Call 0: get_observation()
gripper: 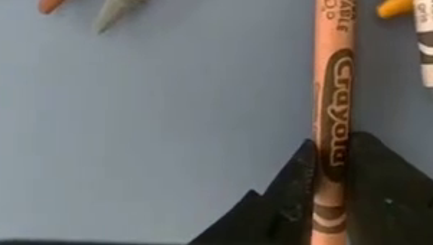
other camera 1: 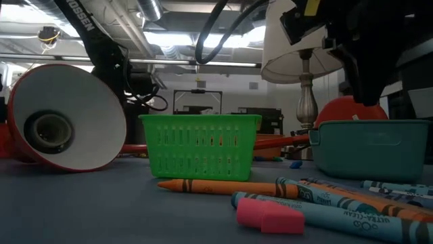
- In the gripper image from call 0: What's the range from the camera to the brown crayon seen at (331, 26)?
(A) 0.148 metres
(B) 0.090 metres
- B
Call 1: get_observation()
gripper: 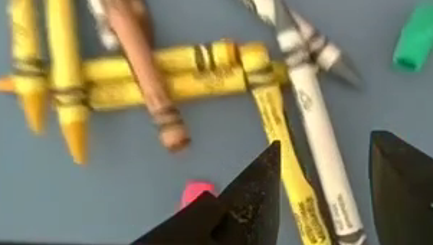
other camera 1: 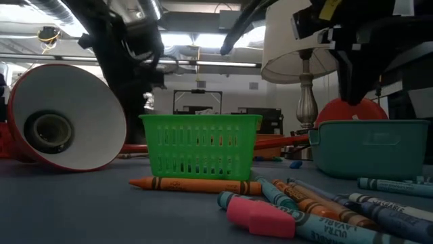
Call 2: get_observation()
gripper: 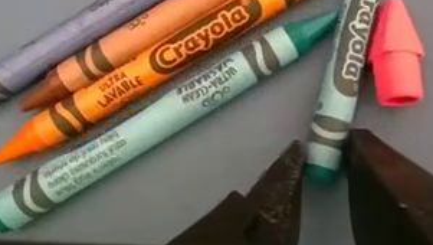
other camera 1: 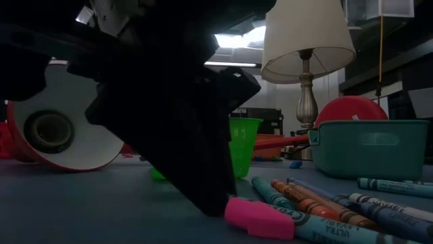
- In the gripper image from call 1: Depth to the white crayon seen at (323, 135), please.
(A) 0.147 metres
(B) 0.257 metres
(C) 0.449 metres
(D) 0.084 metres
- A
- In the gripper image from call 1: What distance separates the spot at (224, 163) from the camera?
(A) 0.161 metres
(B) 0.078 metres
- A
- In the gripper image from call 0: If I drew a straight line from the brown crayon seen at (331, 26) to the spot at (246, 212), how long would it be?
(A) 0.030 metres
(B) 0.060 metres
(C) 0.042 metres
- C
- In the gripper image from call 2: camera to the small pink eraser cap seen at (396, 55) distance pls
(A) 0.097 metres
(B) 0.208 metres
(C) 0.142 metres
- A
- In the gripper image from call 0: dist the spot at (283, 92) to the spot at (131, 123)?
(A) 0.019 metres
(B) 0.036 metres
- B
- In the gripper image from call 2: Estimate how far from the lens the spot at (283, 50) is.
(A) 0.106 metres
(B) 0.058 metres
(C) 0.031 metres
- A
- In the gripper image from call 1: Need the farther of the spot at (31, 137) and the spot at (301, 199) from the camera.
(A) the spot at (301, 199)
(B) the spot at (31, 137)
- B
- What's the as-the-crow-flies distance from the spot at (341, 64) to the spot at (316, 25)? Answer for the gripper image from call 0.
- 0.010 metres
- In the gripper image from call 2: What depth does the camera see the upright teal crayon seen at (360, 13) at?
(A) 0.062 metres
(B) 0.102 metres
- B
